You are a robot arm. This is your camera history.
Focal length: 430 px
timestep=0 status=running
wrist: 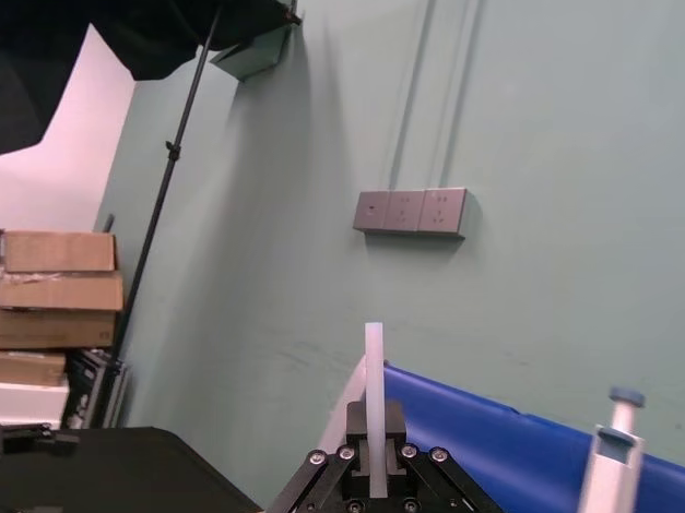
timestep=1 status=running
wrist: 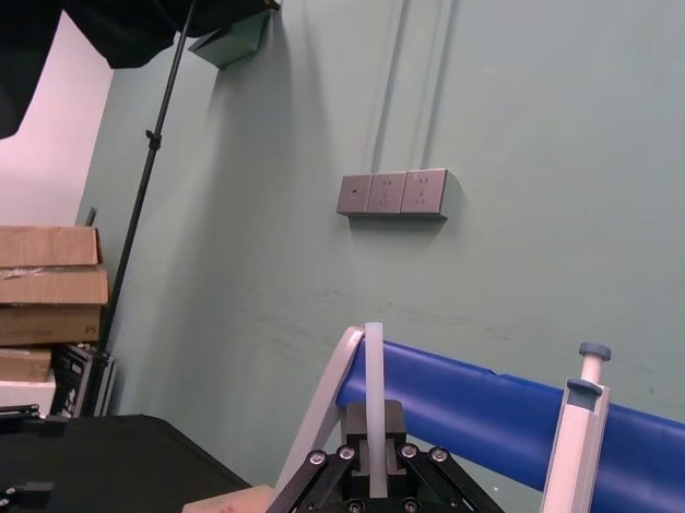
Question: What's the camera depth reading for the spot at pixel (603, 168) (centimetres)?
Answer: ~65.1 cm

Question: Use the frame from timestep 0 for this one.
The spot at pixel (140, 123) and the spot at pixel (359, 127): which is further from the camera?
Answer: the spot at pixel (140, 123)

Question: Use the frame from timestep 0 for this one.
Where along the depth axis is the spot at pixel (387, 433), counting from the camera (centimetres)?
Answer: ~14.9 cm

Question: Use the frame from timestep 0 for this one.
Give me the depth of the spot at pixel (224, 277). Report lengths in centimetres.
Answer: ~132.2 cm

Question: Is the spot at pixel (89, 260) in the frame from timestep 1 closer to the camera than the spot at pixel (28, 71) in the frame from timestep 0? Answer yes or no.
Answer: no

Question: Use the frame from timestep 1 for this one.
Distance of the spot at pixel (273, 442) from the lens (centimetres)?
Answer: ~100.4 cm

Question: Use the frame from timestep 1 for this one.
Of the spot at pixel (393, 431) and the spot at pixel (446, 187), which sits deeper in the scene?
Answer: the spot at pixel (446, 187)

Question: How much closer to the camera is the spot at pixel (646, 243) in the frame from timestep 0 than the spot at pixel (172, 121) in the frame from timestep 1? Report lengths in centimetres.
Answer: 109.5 cm

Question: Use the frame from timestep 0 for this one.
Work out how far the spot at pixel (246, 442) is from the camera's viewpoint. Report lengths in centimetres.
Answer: ~108.6 cm

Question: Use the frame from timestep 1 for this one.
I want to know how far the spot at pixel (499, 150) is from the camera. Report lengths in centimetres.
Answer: ~76.7 cm

